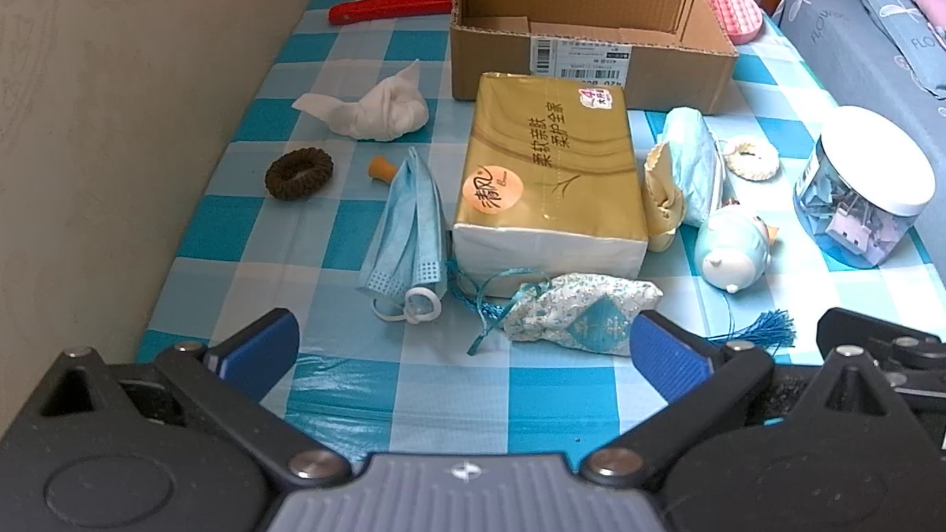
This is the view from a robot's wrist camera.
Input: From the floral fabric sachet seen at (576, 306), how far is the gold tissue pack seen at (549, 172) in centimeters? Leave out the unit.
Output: 6.8
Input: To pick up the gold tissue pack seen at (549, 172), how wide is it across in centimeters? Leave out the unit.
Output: 9.2
